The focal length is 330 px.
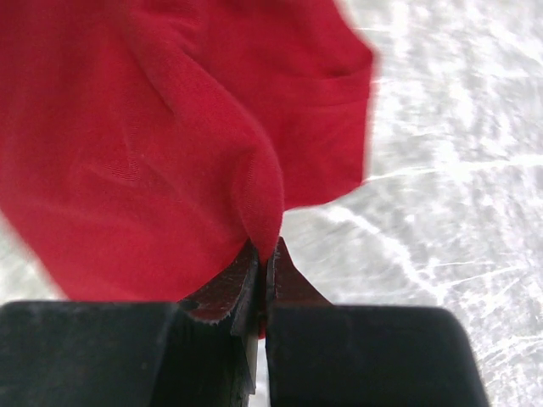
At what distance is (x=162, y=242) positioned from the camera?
0.687 feet

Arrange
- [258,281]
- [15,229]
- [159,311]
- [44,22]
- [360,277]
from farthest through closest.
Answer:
1. [360,277]
2. [15,229]
3. [44,22]
4. [258,281]
5. [159,311]

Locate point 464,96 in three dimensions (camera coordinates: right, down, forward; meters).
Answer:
(0.152, -0.086, 0.270)

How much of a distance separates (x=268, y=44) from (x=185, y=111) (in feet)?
0.265

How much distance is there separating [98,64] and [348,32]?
16.4cm

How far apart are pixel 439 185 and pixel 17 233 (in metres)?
0.326

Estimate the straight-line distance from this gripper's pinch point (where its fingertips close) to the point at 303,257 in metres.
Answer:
0.138

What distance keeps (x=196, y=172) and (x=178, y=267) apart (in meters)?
0.065

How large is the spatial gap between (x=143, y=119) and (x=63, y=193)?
7.0 centimetres

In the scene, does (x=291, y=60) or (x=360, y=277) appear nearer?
(x=291, y=60)

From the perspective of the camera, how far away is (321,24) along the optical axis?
0.225 m

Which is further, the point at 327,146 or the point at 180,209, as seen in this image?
the point at 327,146

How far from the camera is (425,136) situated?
27.3cm

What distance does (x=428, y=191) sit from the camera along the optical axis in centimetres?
28.9

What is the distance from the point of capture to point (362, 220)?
0.929 ft

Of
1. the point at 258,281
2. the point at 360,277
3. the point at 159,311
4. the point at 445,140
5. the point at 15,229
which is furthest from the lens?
the point at 360,277

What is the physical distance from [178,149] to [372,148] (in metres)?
0.153

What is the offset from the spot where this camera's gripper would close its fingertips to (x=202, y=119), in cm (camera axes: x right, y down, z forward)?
(-3.7, -6.5, 3.8)

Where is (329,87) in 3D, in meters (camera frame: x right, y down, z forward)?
(0.037, -0.082, 0.240)

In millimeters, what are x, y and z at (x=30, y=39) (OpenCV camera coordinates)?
(-141, -92, 188)

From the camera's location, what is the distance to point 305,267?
0.935 feet

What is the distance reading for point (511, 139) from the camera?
0.291m

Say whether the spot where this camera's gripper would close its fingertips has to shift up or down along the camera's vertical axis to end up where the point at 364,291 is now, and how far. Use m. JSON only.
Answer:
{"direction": "down", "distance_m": 0.064}

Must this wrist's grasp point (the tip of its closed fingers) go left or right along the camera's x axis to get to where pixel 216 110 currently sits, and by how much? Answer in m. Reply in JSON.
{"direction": "left", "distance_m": 0.030}

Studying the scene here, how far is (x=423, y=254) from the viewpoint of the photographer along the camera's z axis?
307mm

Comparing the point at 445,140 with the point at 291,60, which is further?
the point at 445,140

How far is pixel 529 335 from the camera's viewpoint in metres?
0.369
